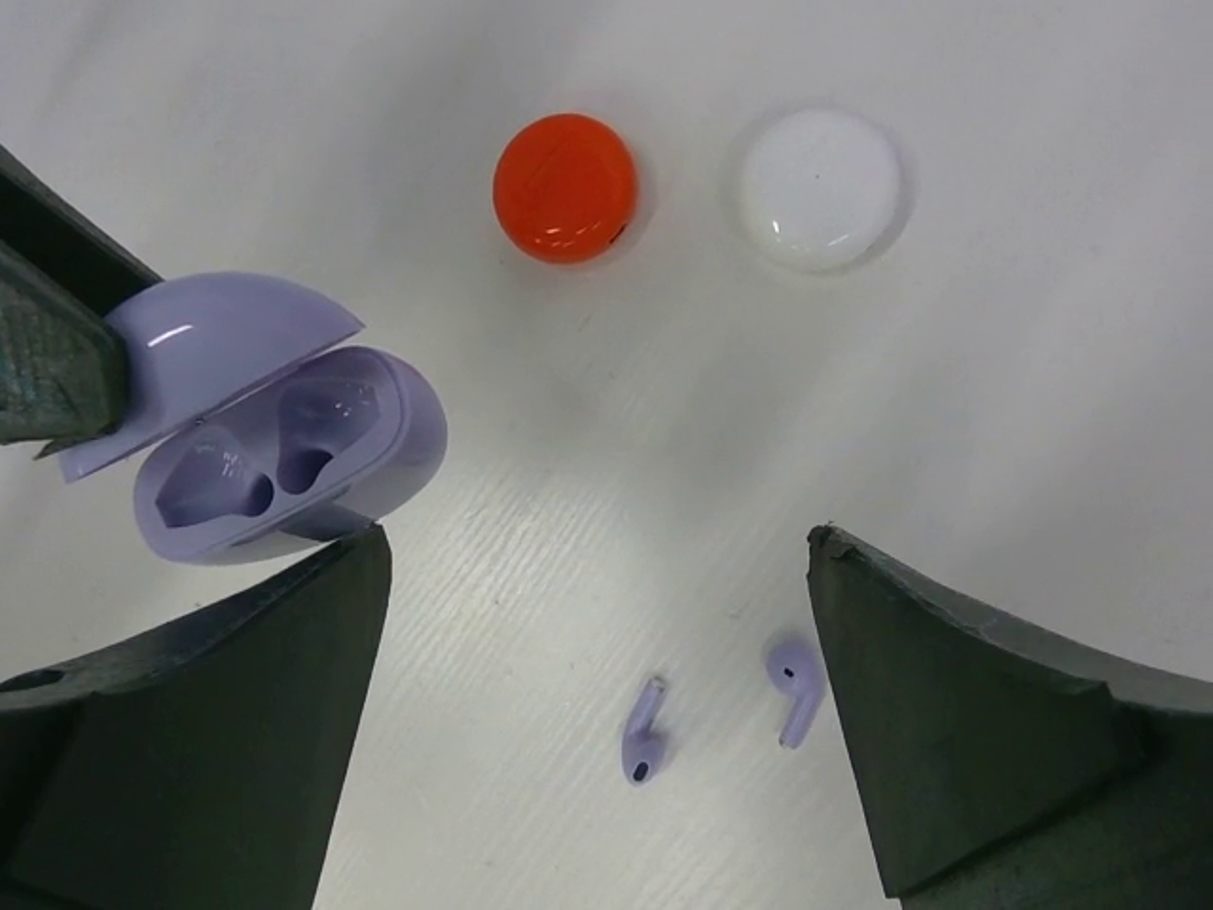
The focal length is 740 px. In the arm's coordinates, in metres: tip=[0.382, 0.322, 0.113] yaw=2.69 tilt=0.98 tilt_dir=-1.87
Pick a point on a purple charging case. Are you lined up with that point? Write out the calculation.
Purple charging case: pixel (296, 440)
Going straight down, the gripper lands at: (666, 529)
Gap right in the picture ≈ -0.037 m
Gap up in the picture ≈ 0.017 m
Picture right, in the arm's axes = (cos(yaw), sin(yaw)) = (cos(2.69), sin(2.69)) = (-0.900, 0.436)
Picture up, in the arm's axes = (-sin(yaw), cos(yaw)) = (-0.436, -0.900)
Move = gap right × picture right + gap up × picture up = -0.037 × (-0.900, 0.436) + 0.017 × (-0.436, -0.900) = (0.026, -0.031) m
New position = tip + move = (0.382, 0.322) + (0.026, -0.031) = (0.408, 0.291) m
Distance to move = √(0.026² + (-0.031)²) = 0.040 m
Lined up (within 0.02 m)? 0.040 ≥ 0.02, so no
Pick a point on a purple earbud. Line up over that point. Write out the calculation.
Purple earbud: pixel (793, 668)
Going straight down, the gripper lands at: (666, 529)
Gap right in the picture ≈ 0.040 m
Gap up in the picture ≈ -0.042 m
Picture right, in the arm's axes = (cos(yaw), sin(yaw)) = (cos(2.69), sin(2.69)) = (-0.900, 0.436)
Picture up, in the arm's axes = (-sin(yaw), cos(yaw)) = (-0.436, -0.900)
Move = gap right × picture right + gap up × picture up = 0.040 × (-0.900, 0.436) + (-0.042) × (-0.436, -0.900) = (-0.018, 0.055) m
New position = tip + move = (0.382, 0.322) + (-0.018, 0.055) = (0.364, 0.377) m
Distance to move = √((-0.018)² + 0.055²) = 0.058 m
Already lined up (within 0.02 m)? 0.058 ≥ 0.02, so no
